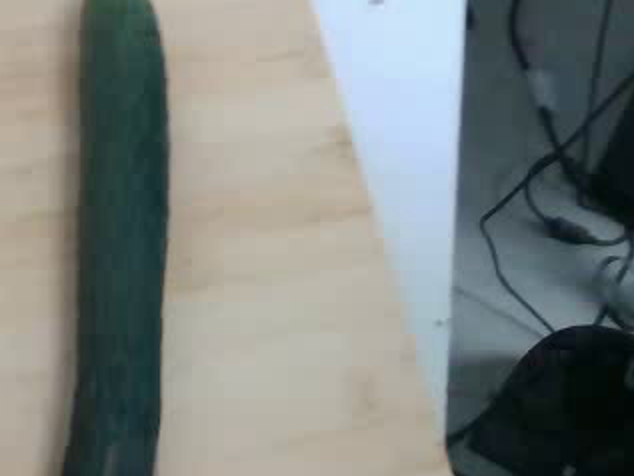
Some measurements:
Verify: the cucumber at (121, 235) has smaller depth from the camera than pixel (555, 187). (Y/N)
Y.

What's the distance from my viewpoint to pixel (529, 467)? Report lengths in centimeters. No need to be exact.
101 cm.

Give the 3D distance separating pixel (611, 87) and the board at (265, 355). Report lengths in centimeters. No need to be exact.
98 cm.

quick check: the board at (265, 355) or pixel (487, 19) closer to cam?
The board at (265, 355).

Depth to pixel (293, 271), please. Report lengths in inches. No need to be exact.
21 in.

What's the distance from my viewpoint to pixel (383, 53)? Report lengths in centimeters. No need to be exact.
60 cm.

